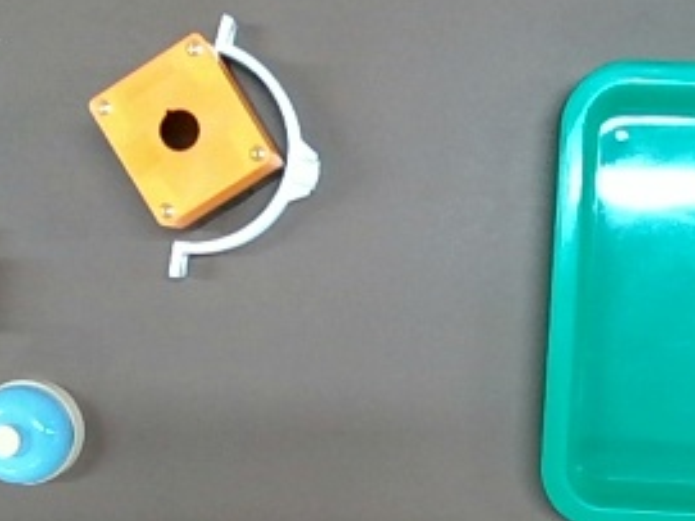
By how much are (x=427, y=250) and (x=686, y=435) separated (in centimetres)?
18.8

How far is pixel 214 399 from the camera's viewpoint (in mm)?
604

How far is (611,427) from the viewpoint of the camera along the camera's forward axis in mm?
573

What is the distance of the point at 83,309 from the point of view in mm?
614

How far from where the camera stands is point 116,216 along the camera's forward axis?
0.612 m

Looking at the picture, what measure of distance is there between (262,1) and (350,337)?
0.661 feet

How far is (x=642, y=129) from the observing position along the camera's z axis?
0.574 m

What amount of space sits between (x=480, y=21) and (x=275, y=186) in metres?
0.151

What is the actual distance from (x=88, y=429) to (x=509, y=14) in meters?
0.352

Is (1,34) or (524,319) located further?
(1,34)

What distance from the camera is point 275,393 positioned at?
59.9 cm

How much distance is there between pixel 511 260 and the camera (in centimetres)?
58.2

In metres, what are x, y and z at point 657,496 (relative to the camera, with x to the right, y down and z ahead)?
(0.181, 0.137, 0.556)

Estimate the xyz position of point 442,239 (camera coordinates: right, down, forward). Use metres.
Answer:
(0.056, -0.011, 0.588)

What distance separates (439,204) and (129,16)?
21.3 cm

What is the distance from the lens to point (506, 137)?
0.584 meters

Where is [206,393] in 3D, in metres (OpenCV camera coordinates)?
(-0.085, 0.082, 0.604)

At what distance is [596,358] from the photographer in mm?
575

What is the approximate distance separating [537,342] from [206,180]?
21.0 centimetres
